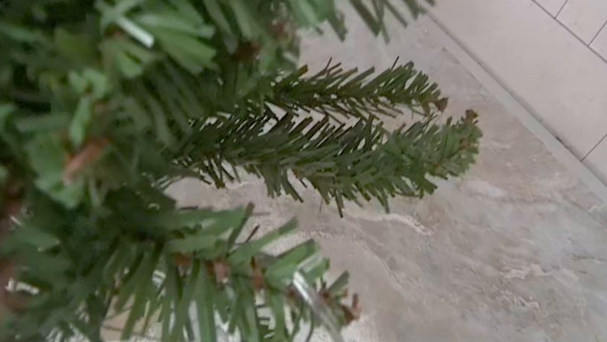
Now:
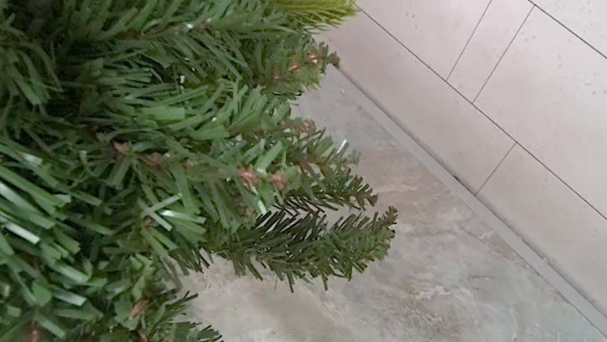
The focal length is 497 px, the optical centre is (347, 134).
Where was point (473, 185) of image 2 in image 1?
[578, 149]
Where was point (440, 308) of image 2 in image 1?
[536, 291]
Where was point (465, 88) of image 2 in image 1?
[579, 26]
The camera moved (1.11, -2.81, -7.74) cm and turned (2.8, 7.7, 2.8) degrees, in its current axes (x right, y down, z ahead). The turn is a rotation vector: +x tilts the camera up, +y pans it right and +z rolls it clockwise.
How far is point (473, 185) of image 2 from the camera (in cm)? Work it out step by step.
Same point in image 1: (578, 149)
Lens distortion: small
Without the rotation = (578, 149) rotated by (-2.8, -7.7, -2.8) degrees = (503, 163)
Parallax in x = 503 - 473 = 30 px
Pixels from centre = 503 - 347 = 156 px
Depth = (focal length * move right - pixels from centre * move ahead) / parallax = (497 * 1.11 - 156 * (-7.74)) / 30 = (551.67 - (-1207.44)) / 30 = 1759.11 / 30 = 58.6 cm
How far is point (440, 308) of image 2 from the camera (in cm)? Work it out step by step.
Same point in image 1: (536, 291)
Lens distortion: small, but non-square pixels can throw off triangulation
Depth by eye: about 46.2 cm
